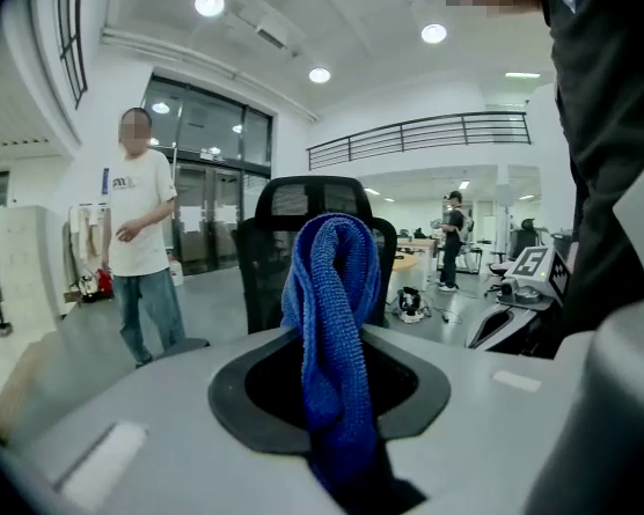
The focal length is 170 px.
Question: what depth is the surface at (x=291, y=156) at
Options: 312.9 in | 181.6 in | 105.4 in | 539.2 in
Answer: 181.6 in

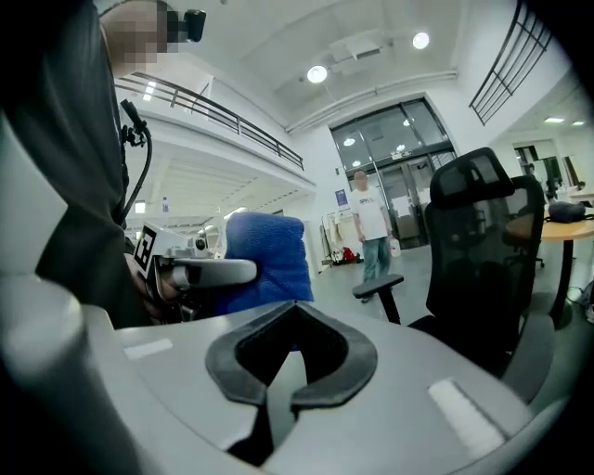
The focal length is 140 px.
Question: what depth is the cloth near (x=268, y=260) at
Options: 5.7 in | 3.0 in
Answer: 5.7 in

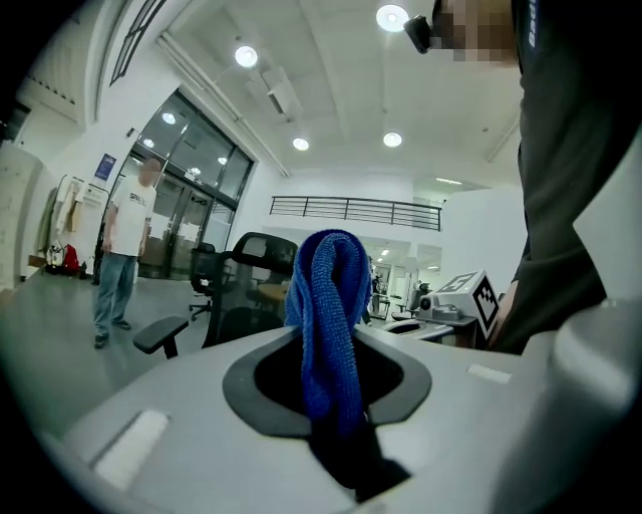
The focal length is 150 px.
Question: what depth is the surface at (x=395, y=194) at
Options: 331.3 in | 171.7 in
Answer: 171.7 in

